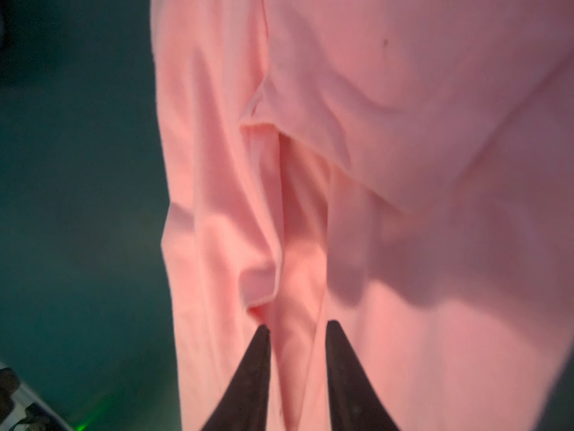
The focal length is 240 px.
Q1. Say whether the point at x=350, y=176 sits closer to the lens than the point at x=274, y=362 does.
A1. yes

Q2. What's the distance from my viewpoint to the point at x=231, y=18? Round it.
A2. about 10cm

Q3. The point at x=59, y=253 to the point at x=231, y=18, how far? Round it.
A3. about 27cm

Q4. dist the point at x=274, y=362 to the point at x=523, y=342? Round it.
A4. about 11cm

